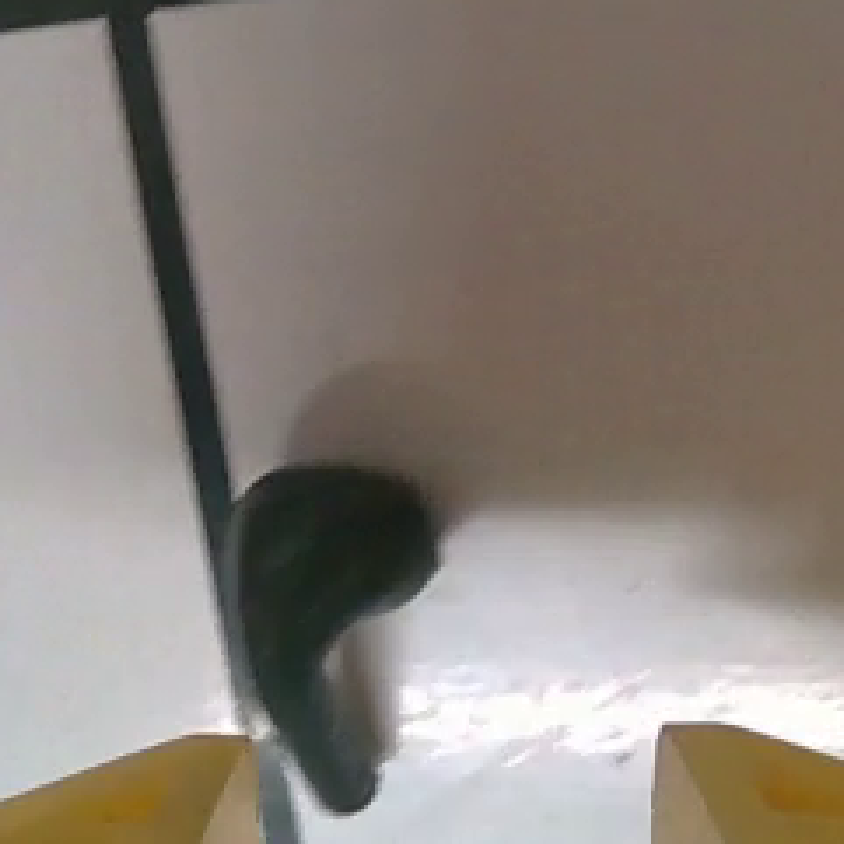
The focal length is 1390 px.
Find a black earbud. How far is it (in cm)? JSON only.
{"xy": [327, 569], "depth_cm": 10.9}
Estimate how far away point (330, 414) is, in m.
0.11
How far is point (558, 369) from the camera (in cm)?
10.7
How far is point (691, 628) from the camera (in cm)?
11.0
